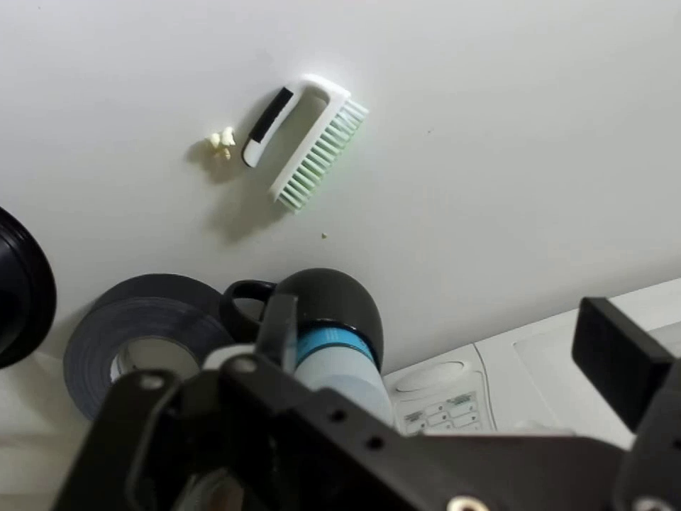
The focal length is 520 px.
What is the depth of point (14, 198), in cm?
43.4
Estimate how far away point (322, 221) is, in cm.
45.7
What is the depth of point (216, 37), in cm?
39.7
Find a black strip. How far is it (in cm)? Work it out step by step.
Position in the image: (283, 96)
Edges: (253, 139), (288, 89)
Span in the image = √((288 − 253)² + (139 − 89)²) = 61 px
True span ≈ 4.7 cm
Distance = focal length × true span ÷ span in the image = 520 × 4.7 ÷ 61 = 40.1 cm
